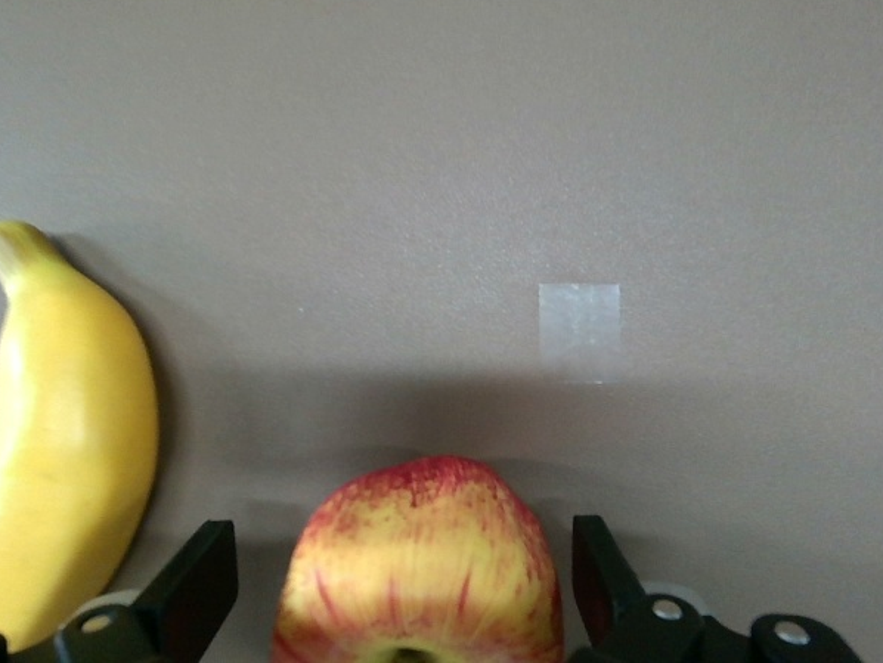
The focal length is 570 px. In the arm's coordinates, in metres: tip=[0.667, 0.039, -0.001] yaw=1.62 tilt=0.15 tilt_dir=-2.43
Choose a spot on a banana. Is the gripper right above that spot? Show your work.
Banana: pixel (62, 440)
Spot straight below the gripper: (407, 531)
Offset right in the image: about -0.089 m
Offset up in the image: about 0.029 m
Image right, in the arm's axes = (cos(yaw), sin(yaw)) = (cos(1.62), sin(1.62)) = (-0.049, 0.999)
Image up, in the arm's axes = (-sin(yaw), cos(yaw)) = (-0.999, -0.049)
Move = offset right * image right + offset up * image up = -0.089 * (-0.049, 0.999) + 0.029 * (-0.999, -0.049) = (-0.025, -0.090) m
New position = tip + move = (0.667, 0.039) + (-0.025, -0.090) = (0.642, -0.051) m
Distance to move = sqrt((-0.025)^2 + (-0.090)^2) = 0.093 m
Lined up (within 0.02 m)? 0.093 >= 0.02, so no
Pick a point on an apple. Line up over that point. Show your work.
Apple: pixel (423, 575)
Spot straight below the gripper: (407, 531)
Offset right in the image: about 0.010 m
Offset up in the image: about 0.007 m, after correcting for the viewing angle (in raw pixels, the point is below the landing spot)
Image right, in the arm's axes = (cos(yaw), sin(yaw)) = (cos(1.62), sin(1.62)) = (-0.049, 0.999)
Image up, in the arm's axes = (-sin(yaw), cos(yaw)) = (-0.999, -0.049)
Move = offset right * image right + offset up * image up = 0.010 * (-0.049, 0.999) + 0.007 * (-0.999, -0.049) = (-0.007, 0.010) m
New position = tip + move = (0.667, 0.039) + (-0.007, 0.010) = (0.660, 0.049) m
Distance to move = sqrt((-0.007)^2 + 0.010^2) = 0.012 m
Lined up before the move (within 0.02 m)? 0.012 < 0.02, so yes
